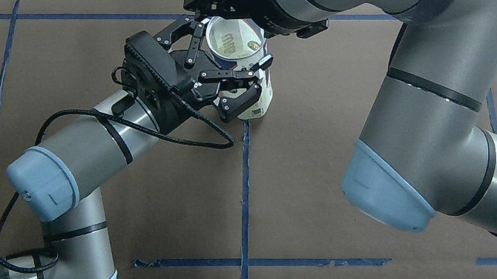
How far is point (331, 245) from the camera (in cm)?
76.5
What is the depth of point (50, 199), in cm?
52.1
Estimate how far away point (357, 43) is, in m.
0.886
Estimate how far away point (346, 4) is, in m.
0.396
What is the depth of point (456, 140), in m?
0.380
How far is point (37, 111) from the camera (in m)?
0.832
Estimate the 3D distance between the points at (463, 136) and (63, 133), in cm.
39.5
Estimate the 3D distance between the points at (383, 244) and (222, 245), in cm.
23.9
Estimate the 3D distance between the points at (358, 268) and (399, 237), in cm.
7.7
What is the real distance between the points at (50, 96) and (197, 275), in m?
0.372
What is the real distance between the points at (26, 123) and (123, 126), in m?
0.347
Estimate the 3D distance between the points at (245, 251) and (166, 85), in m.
0.349
